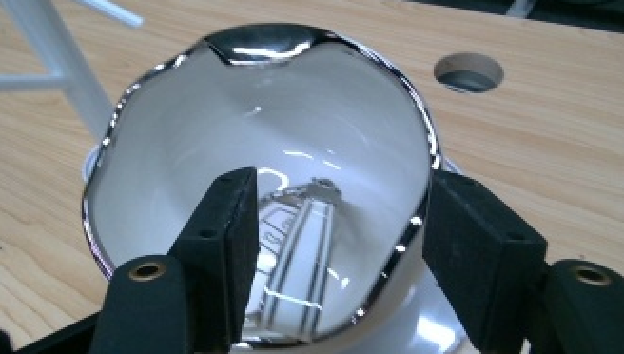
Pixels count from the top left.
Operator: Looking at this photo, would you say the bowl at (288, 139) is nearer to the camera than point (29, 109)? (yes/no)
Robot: yes
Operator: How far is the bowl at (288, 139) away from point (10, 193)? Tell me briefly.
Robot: 21.7 centimeters
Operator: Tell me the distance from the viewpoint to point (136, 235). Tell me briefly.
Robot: About 16.9 centimeters.
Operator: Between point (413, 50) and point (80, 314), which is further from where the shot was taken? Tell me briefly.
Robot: My answer is point (413, 50).
